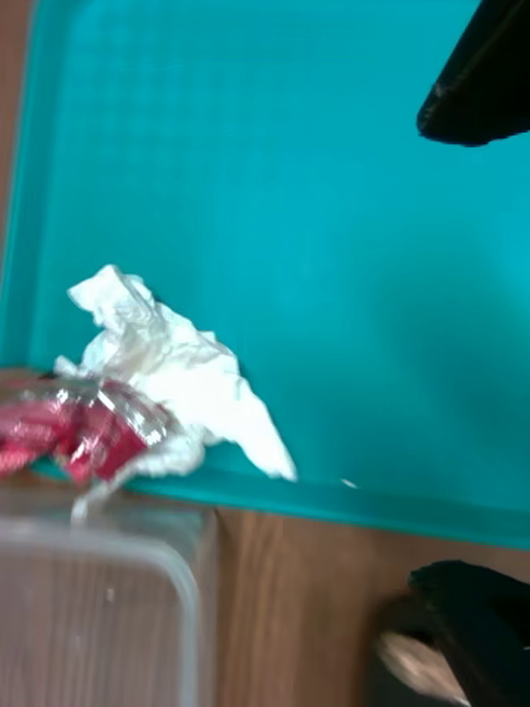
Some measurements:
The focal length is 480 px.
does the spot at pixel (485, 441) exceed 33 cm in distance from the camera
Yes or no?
no
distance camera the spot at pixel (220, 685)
Around 26.8 cm.
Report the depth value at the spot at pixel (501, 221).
Somewhere near 25.1 cm.
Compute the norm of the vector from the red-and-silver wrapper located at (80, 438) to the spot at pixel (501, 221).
Looks like 24.1 cm.
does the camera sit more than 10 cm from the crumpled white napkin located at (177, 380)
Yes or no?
yes
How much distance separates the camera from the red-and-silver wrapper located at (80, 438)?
Its depth is about 22.9 cm.
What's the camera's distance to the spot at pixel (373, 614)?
25.8 cm, roughly.
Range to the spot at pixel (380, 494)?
Looks like 25.5 cm.
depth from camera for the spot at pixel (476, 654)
About 6.7 cm.
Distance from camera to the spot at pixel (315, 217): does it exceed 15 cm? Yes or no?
yes
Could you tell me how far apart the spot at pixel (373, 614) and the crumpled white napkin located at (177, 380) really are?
Looks like 16.5 cm.
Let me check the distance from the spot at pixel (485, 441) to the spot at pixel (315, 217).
Around 15.0 cm.
